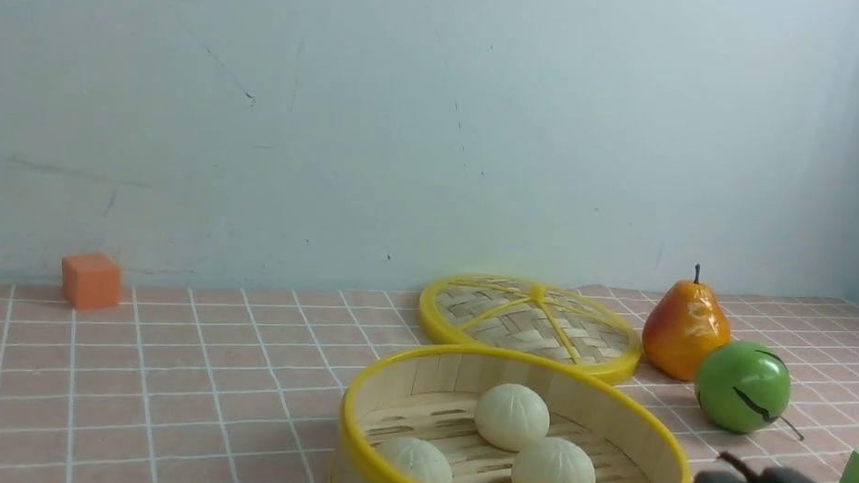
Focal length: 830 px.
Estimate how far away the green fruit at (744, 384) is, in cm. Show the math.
Physical span ≈ 7.6 cm
Edge pixels: (700, 407), (785, 365)
Span in the image = √((785 - 700)² + (407 - 365)²) = 95 px
Depth = focal length × physical span / span in the image = 830 × 7.6 / 95 = 66.4 cm
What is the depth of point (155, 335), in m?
0.707
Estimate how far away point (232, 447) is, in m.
0.577
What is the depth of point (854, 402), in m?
0.873
